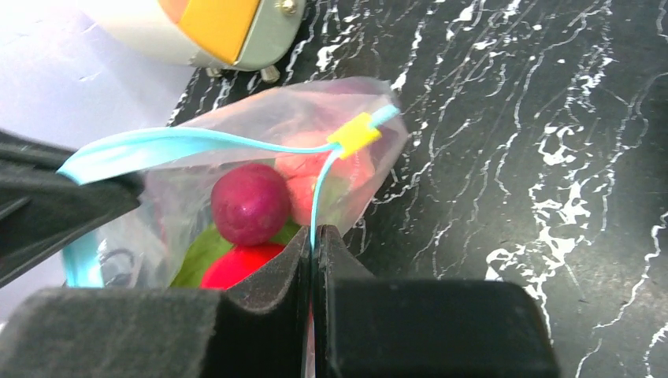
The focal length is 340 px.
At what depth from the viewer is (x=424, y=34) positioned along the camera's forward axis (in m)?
0.42

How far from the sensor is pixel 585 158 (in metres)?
0.31

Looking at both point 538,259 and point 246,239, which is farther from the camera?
point 538,259

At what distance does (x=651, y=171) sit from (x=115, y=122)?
2.375ft

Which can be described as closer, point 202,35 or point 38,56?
point 202,35

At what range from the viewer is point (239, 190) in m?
0.20

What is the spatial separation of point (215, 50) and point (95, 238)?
0.981 ft

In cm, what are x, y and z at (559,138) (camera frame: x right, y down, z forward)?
(21.6, -5.1, 32.5)

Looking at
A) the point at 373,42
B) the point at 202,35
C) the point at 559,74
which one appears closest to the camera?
the point at 559,74

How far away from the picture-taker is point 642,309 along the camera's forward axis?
0.27 m

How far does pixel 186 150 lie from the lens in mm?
147

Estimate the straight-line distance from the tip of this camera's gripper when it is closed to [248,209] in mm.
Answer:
60

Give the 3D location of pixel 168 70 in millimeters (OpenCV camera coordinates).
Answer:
(-300, -222, 616)

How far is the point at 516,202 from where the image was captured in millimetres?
329

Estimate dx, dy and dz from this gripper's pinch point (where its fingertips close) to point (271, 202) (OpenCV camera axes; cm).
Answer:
(-2.8, -1.1, 4.8)

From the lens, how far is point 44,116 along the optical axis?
20.08 inches

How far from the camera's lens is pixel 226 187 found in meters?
0.20

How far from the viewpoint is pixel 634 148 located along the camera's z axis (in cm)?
29.7

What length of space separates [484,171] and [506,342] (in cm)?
34.8

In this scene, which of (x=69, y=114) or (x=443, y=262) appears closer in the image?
(x=443, y=262)

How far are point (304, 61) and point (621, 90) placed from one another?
0.37 meters

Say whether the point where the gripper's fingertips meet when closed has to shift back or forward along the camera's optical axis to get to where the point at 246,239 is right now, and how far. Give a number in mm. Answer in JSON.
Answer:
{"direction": "forward", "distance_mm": 49}

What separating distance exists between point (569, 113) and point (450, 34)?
162 millimetres

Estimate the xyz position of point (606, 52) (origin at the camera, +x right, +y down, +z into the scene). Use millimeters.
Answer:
(261, -134, 324)

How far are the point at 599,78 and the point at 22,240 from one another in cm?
44.1

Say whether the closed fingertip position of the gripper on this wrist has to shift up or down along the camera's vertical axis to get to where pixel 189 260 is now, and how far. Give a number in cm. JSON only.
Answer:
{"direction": "down", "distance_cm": 2.8}

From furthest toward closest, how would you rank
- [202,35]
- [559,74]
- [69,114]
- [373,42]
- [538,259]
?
[69,114], [373,42], [202,35], [559,74], [538,259]
